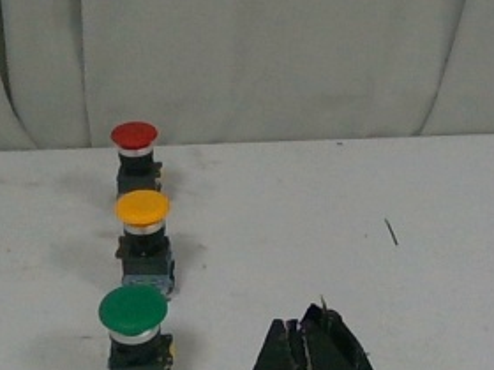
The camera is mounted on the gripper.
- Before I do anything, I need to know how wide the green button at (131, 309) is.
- 37 millimeters
